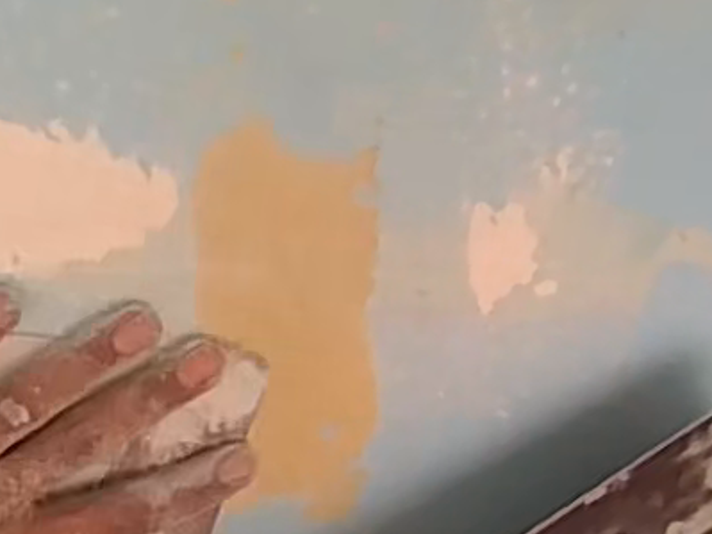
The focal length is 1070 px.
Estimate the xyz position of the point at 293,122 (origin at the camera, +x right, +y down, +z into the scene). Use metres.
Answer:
(-0.021, -0.047, 0.360)

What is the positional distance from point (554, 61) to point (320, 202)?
92 millimetres

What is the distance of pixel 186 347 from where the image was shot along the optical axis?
359 mm

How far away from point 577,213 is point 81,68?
7.03 inches

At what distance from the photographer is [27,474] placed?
0.34 m

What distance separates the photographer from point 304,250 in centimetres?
37.3

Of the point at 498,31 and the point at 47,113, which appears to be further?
the point at 498,31

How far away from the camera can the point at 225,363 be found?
0.36m

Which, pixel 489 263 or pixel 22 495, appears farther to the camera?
pixel 489 263

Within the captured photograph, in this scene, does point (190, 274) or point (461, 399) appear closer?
point (190, 274)

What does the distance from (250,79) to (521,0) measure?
9.4 cm

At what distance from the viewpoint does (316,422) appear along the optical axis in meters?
0.39

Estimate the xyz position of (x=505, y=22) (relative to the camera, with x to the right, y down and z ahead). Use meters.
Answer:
(0.048, -0.080, 0.370)

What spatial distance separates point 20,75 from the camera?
1.083ft

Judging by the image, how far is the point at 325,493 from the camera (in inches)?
15.52

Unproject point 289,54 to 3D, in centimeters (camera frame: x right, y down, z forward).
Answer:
(-2.2, -6.8, 35.4)

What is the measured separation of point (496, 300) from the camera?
395 mm

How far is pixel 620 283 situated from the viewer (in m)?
0.40

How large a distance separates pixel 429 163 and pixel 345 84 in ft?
0.13

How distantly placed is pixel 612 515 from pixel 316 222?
14.5 cm

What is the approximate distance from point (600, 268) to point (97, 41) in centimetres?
19.4
